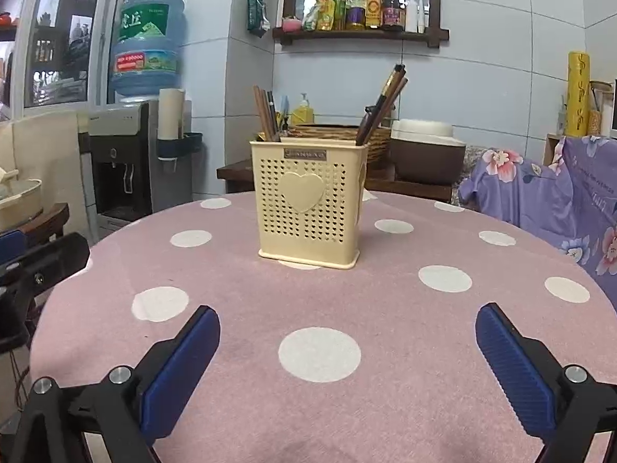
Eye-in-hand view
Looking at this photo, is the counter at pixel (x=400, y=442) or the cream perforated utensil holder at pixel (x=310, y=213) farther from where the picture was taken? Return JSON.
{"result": "cream perforated utensil holder"}
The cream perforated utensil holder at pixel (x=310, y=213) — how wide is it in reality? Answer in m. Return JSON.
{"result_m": 0.136}
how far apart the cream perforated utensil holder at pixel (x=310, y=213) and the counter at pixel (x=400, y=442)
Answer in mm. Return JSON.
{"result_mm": 282}
